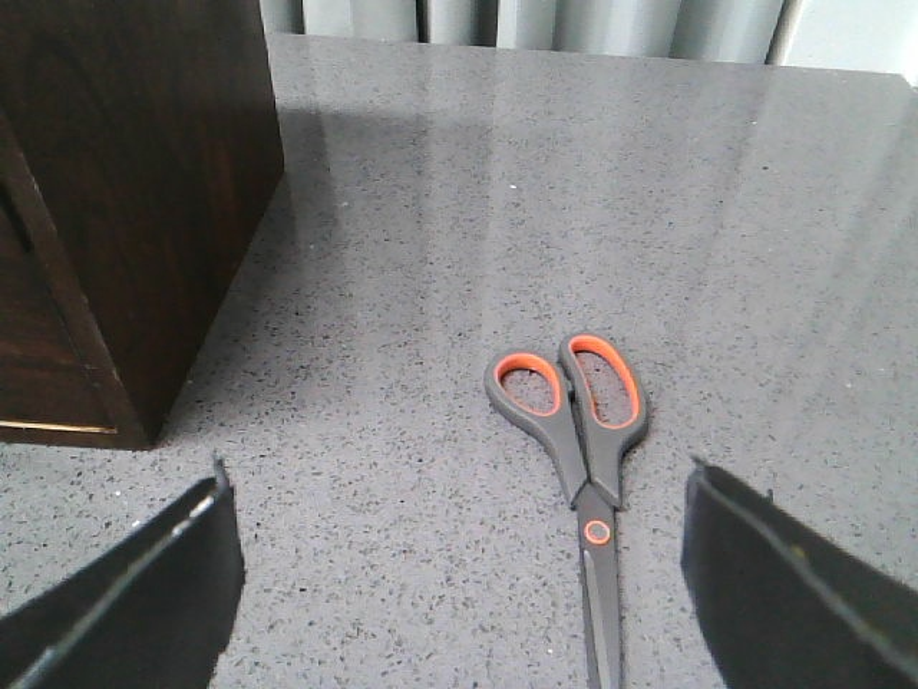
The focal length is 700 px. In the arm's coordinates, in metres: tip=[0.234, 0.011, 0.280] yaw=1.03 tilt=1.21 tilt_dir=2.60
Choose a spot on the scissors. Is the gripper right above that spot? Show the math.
Scissors: pixel (588, 445)
Where the gripper would land: below the picture
Error right in the picture ~ 0.059 m
Error up in the picture ~ 0.139 m
Picture right, in the arm's axes = (cos(yaw), sin(yaw)) = (cos(1.03), sin(1.03)) = (0.515, 0.857)
Picture up, in the arm's axes = (-sin(yaw), cos(yaw)) = (-0.857, 0.515)
Move = error right * picture right + error up * picture up = 0.059 * (0.515, 0.857) + 0.139 * (-0.857, 0.515) = (-0.089, 0.122) m
New position = tip + move = (0.234, 0.011) + (-0.089, 0.122) = (0.145, 0.133) m
Length of the move = sqrt((-0.089)**2 + 0.122**2) = 0.151 m
Lined up (within 0.02 m)? 0.151 >= 0.02, so no
